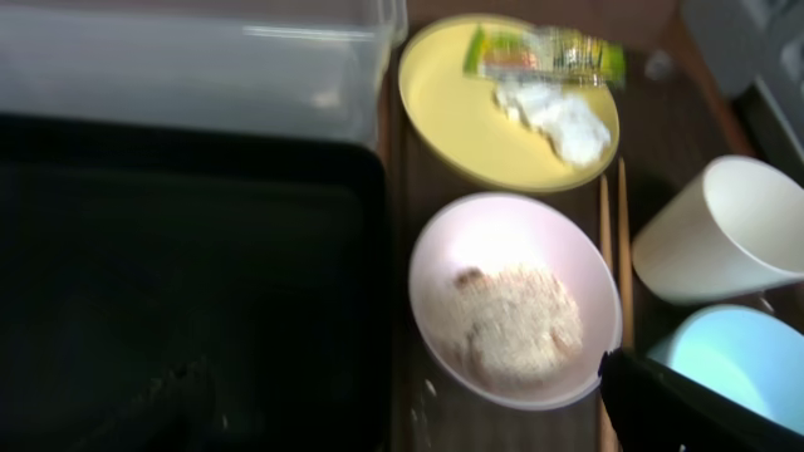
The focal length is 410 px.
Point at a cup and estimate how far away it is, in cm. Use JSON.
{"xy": [719, 246], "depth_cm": 22.0}
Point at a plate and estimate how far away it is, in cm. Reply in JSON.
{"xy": [498, 152], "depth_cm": 32.1}
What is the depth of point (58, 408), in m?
0.201
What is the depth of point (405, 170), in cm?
30.3
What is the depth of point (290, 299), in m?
0.245
